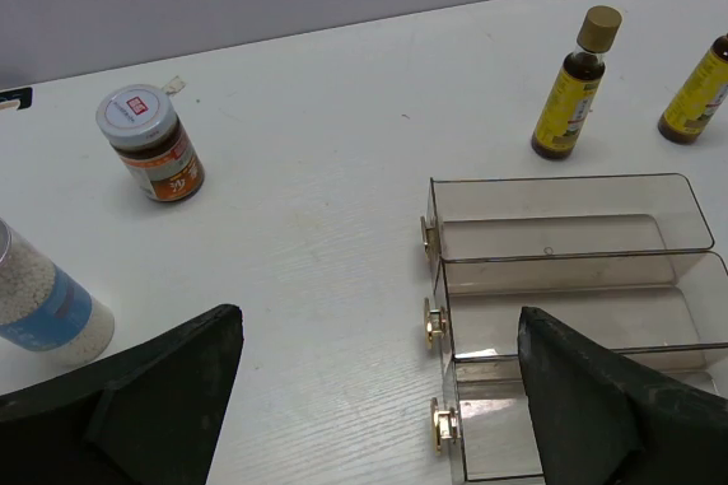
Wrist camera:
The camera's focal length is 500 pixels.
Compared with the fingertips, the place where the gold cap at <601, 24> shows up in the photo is higher.
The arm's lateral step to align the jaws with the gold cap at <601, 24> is 16.7 cm right.
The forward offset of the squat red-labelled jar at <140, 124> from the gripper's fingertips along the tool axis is 26.6 cm.
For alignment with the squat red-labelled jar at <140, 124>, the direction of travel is left.
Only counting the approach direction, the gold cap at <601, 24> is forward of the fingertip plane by 31.4 cm.
